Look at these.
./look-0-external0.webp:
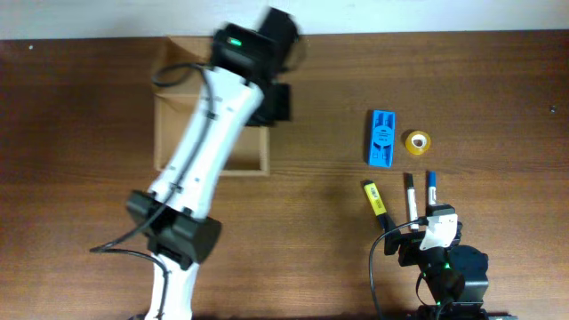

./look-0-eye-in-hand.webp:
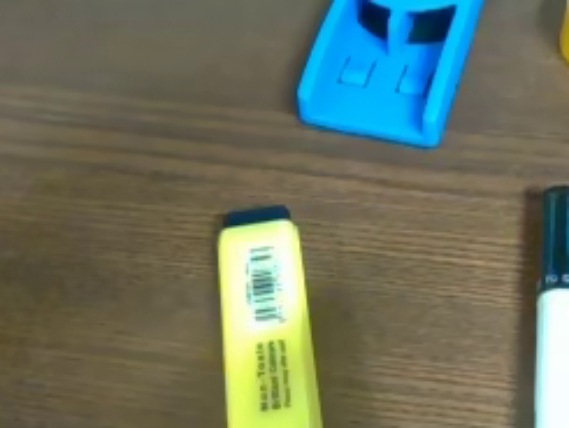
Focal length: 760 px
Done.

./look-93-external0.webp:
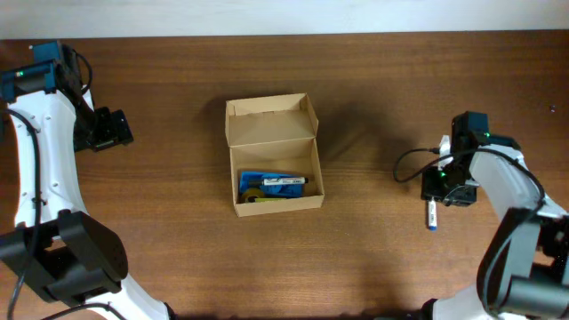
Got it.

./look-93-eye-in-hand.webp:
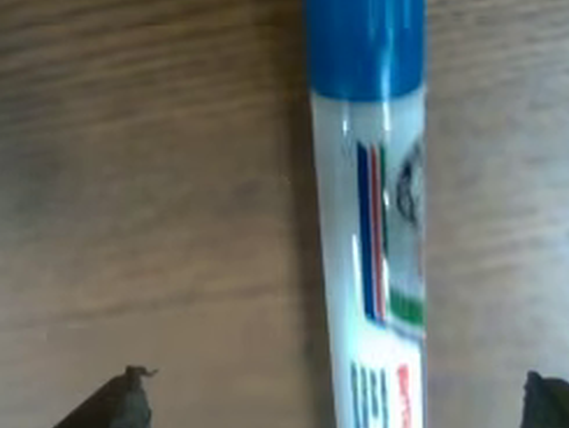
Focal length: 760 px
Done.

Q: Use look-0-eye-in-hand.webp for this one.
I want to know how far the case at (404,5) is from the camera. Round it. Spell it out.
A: eleven inches
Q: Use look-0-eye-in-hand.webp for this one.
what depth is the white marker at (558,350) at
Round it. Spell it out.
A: eight inches
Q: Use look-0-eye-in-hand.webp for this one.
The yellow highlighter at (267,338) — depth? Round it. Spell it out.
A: nine inches
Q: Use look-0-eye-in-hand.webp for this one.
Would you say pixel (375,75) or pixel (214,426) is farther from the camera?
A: pixel (375,75)
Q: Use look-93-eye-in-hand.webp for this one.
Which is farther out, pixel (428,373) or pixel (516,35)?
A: pixel (428,373)
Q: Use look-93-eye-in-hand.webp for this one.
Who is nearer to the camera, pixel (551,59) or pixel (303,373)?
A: pixel (551,59)
